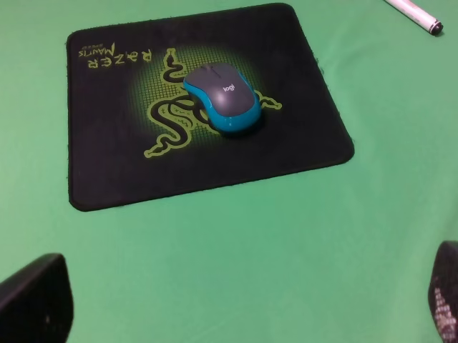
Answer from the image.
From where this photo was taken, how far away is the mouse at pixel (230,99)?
42 cm
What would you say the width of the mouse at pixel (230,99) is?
5 cm
